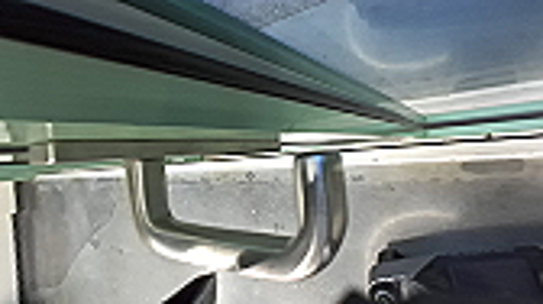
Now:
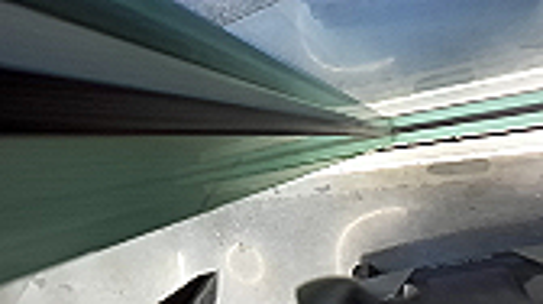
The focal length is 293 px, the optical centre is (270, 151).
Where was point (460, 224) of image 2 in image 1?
[489, 221]
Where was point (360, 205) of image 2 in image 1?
[392, 195]
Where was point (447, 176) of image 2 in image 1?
[480, 173]
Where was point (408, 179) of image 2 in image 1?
[441, 174]
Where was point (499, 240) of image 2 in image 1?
[527, 239]
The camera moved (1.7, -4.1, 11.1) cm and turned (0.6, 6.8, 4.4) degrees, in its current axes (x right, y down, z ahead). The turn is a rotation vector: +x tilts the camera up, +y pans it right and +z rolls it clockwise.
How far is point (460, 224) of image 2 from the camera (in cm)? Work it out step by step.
Match in image 1: (489, 221)
Lens distortion: small
Without the rotation = (489, 221) rotated by (-0.6, -6.8, -4.4) degrees = (444, 204)
Shift in y = 204 - 224 = -20 px
Pixels from centre = 204 - 151 = 53 px
Depth = (focal length * move down - pixels from centre * move ahead) / shift = (293 * (-4.1) - 53 * 11.1) / (-20) = (-1201.3 - 588.3) / (-20) = -1789.6 / (-20) = 89.5 cm
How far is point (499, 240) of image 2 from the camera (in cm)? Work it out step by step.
Match in image 1: (527, 239)
Lens distortion: small
Without the rotation = (527, 239) rotated by (-0.6, -6.8, -4.4) degrees = (477, 217)
Shift in y = 217 - 240 = -23 px
Pixels from centre = 217 - 151 = 66 px
Depth = (focal length * move down - pixels from centre * move ahead) / shift = (293 * (-4.1) - 66 * 11.1) / (-23) = (-1201.3 - 732.6) / (-23) = -1933.9 / (-23) = 84.1 cm
